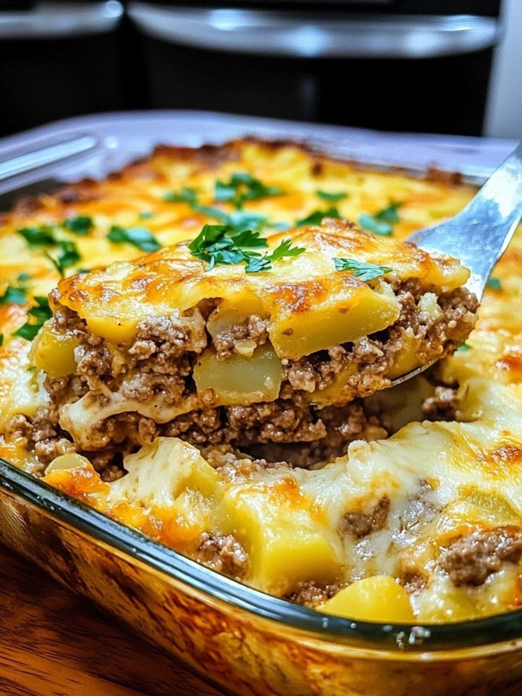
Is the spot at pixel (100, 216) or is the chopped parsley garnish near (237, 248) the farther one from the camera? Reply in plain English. Of the spot at pixel (100, 216) and the chopped parsley garnish near (237, 248), the more remote from the camera is the spot at pixel (100, 216).
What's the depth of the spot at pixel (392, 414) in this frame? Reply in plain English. The spot at pixel (392, 414) is at a depth of 33.1 cm.
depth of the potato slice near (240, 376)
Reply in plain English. The range from the camera to the potato slice near (240, 376) is 30.5 cm.
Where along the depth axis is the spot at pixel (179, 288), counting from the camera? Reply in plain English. The camera sees the spot at pixel (179, 288) at a depth of 30.9 cm.
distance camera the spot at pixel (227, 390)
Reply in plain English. The depth of the spot at pixel (227, 390) is 30.5 cm.
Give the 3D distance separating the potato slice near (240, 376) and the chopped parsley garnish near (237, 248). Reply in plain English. The Euclidean distance from the potato slice near (240, 376) to the chopped parsley garnish near (237, 248) measures 4.7 cm.
